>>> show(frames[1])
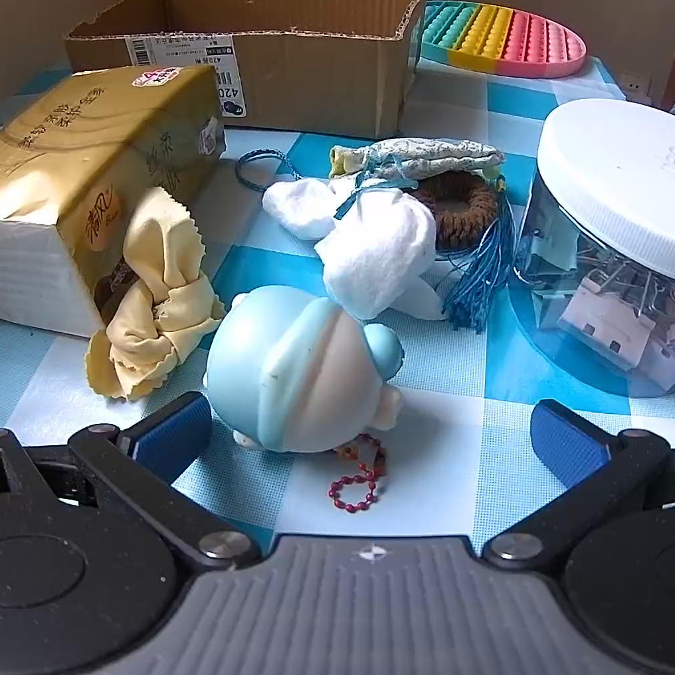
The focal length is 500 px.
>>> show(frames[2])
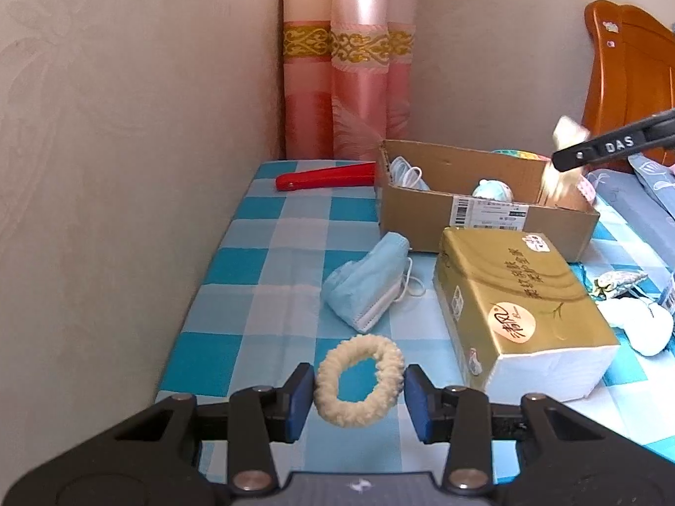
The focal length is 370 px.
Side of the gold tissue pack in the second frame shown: right.
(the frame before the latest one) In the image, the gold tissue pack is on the left.
